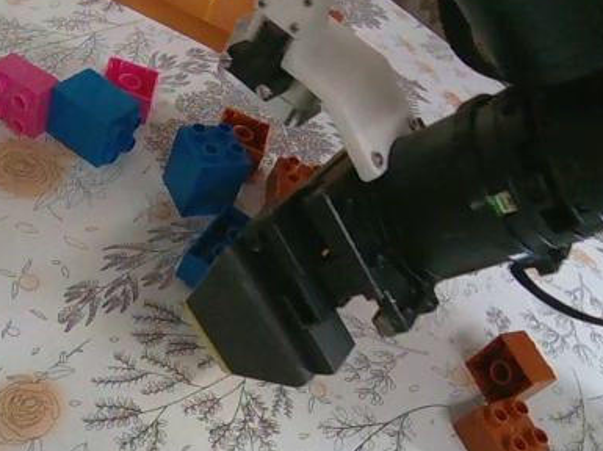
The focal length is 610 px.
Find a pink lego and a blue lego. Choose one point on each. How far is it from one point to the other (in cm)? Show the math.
Pink lego: pixel (22, 86), depth ≈ 32.0 cm
Blue lego: pixel (94, 118), depth ≈ 32.4 cm
Offset across the image ≈ 4.0 cm
Depth offset = 32.4 - 32.0 = 0.4 cm
Straight-line distance = √(offset across the image² + depth offset²) = √(4.0² + 0.4²) = 4.0 cm
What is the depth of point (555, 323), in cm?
39.5
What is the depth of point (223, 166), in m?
0.322
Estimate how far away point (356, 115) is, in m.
0.209
